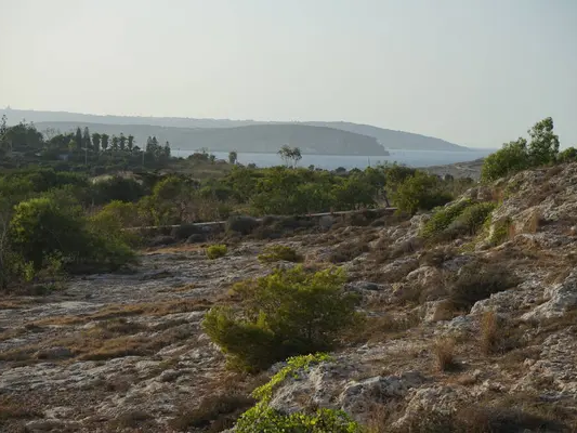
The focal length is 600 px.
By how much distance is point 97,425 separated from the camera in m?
12.6

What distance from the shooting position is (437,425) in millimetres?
8213

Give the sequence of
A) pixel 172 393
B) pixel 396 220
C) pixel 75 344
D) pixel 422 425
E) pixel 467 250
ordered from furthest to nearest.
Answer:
pixel 396 220
pixel 467 250
pixel 75 344
pixel 172 393
pixel 422 425

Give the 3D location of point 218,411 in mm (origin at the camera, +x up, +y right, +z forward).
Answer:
(-3852, -1385, 11878)

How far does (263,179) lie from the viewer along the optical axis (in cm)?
7196

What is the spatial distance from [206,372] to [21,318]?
13.6m

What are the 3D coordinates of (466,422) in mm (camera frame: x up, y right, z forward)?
(-2808, 2417, 8127)

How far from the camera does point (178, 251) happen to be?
46203 mm

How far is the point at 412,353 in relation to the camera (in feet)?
41.1

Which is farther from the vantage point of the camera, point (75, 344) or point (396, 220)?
point (396, 220)

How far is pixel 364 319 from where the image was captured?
15.8 meters

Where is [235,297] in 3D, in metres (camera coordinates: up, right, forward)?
(-3.35, -2.20, 25.02)

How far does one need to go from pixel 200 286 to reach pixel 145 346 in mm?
11951

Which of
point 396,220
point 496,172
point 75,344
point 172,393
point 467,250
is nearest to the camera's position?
point 172,393

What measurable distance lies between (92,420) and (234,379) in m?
3.21

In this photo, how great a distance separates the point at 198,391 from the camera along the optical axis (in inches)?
550

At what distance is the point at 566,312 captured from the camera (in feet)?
41.8

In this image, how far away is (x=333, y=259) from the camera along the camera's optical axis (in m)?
31.8

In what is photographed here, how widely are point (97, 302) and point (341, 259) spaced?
40.7 ft

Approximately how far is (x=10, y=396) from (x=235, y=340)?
5862 millimetres

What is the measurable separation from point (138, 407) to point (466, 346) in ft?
23.6

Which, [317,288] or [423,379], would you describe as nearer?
[423,379]

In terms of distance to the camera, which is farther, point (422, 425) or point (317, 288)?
point (317, 288)
